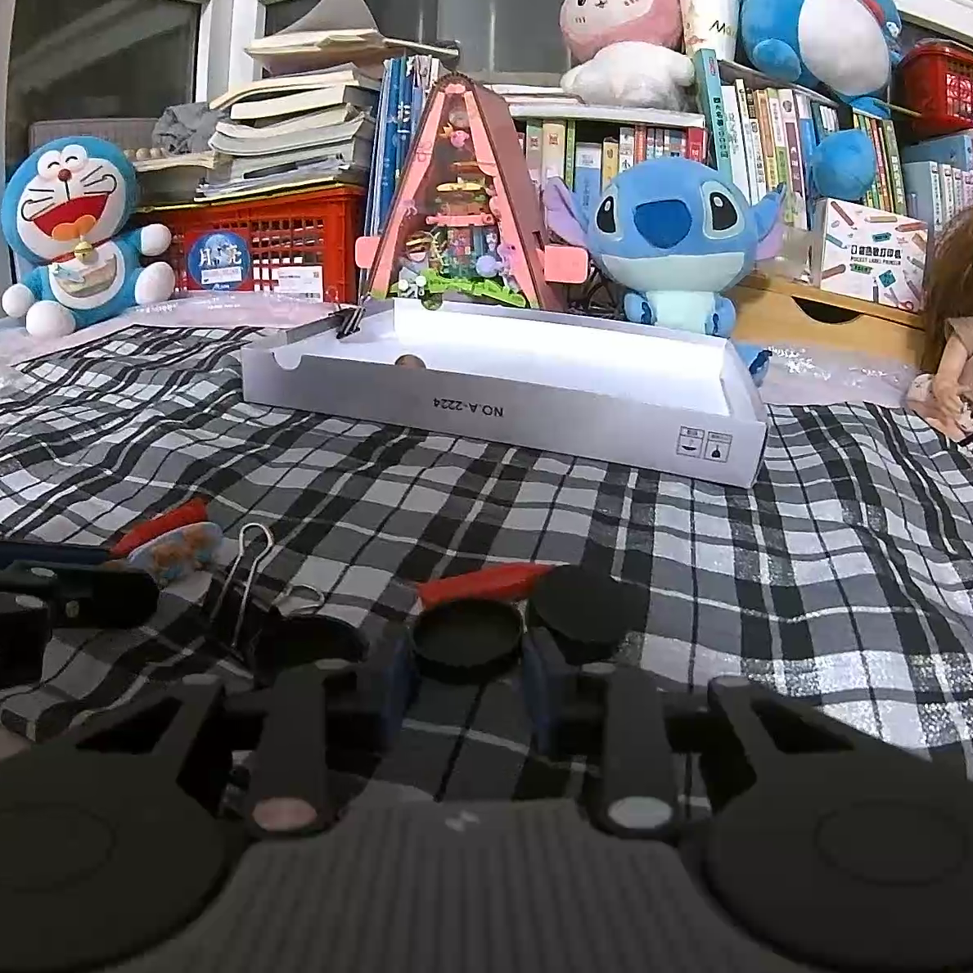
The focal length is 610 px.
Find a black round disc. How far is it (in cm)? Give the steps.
Position in the image: (464, 641)
Opposite edges: (467, 598), (467, 682)
Apparent size = 682 - 598 = 84 px
True size ≈ 2.2 cm
Distance from the camera = focal length · true size / apparent size = 610 · 2.2 / 84 = 16.0 cm
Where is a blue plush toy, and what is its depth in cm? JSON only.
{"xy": [668, 231], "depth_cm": 42.6}
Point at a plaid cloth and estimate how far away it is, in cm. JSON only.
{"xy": [932, 592], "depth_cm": 19.8}
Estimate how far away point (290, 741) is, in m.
0.07
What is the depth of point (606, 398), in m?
0.28
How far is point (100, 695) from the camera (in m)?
0.15
